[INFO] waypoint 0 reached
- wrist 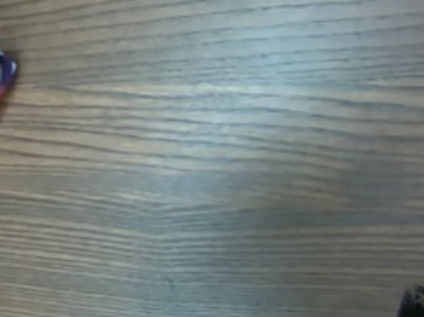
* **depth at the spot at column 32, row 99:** 36cm
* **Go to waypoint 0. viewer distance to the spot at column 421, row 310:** 10cm
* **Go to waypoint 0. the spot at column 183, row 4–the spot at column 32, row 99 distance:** 12cm
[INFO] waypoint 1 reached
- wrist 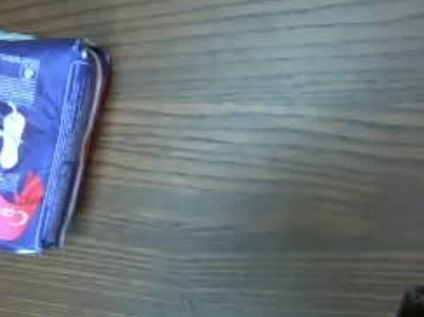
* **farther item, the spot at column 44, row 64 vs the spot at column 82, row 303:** The spot at column 82, row 303
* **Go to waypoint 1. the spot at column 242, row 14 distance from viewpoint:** 34cm
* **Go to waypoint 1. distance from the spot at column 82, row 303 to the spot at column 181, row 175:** 11cm
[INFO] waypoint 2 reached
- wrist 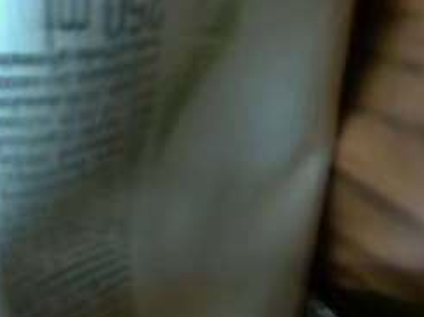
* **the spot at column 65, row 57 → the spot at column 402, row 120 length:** 4cm
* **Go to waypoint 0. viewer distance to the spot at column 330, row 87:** 34cm
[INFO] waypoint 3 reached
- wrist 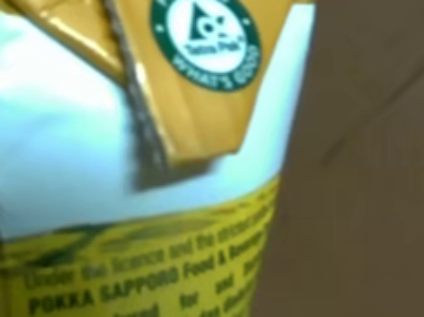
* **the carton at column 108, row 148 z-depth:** 5cm
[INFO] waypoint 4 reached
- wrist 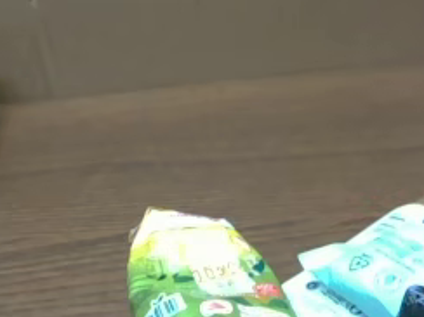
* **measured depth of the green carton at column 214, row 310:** 25cm
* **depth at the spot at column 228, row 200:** 44cm
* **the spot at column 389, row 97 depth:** 57cm
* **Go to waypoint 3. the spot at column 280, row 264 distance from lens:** 41cm
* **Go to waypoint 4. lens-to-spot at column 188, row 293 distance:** 28cm
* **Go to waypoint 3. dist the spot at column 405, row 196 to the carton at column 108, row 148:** 31cm
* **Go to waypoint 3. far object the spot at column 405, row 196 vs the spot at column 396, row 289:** The spot at column 396, row 289
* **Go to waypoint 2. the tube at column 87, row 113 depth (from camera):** 6cm
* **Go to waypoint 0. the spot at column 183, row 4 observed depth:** 34cm
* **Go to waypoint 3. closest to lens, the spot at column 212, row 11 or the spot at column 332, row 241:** The spot at column 212, row 11
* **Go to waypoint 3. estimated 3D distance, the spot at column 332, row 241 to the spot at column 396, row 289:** 5cm
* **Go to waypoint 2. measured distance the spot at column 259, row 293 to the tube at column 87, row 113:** 4cm
